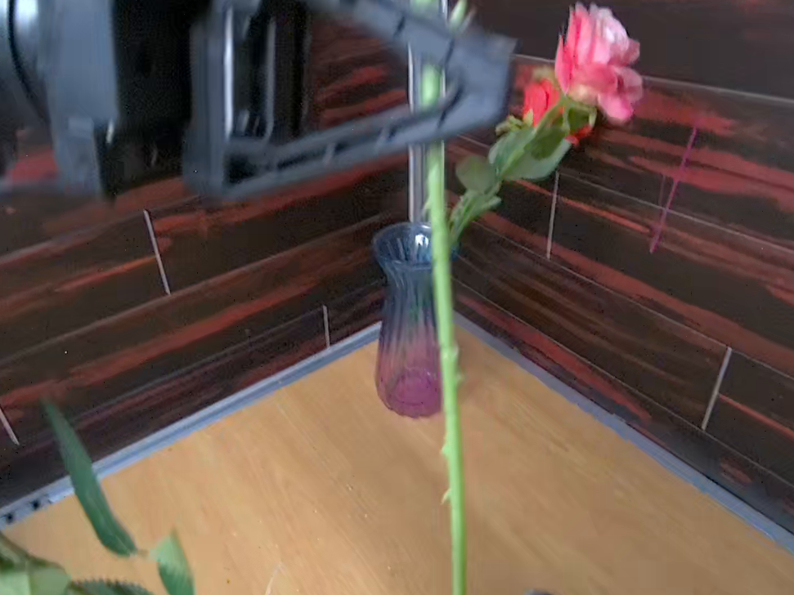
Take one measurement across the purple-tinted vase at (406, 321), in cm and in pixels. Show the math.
Actual span ≈ 23.5 cm
Edge pixels: (404, 223), (409, 416)
Span in pixels = √((409 - 404)² + (416 - 223)²) = 193 px
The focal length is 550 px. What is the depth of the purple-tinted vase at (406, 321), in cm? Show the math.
Distance = focal length × actual span / span in pixels = 550 × 23.5 / 193 = 67.0 cm
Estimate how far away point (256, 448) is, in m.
0.707
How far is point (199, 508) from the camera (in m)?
0.641
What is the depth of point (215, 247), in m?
0.729
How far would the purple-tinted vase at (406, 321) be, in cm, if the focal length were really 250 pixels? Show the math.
Distance = focal length × actual span / span in pixels = 250 × 23.5 / 193 = 30.4 cm
